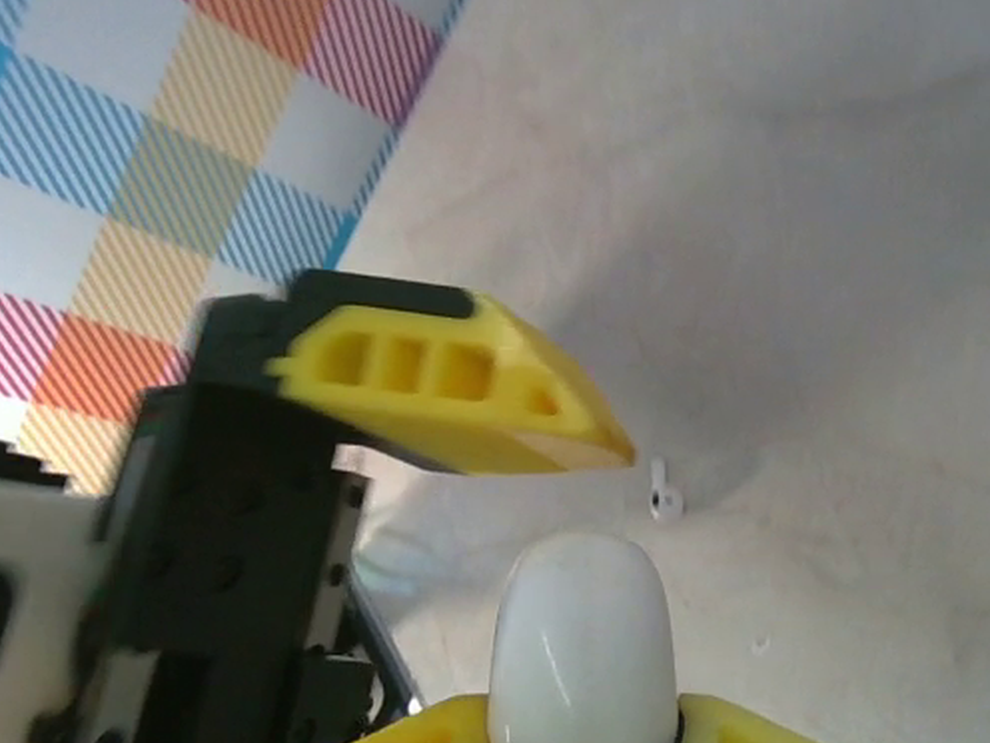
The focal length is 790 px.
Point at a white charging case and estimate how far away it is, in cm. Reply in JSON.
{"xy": [579, 626], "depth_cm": 8.0}
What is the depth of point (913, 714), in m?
0.255
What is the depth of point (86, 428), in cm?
69.3
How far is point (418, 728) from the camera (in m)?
0.082
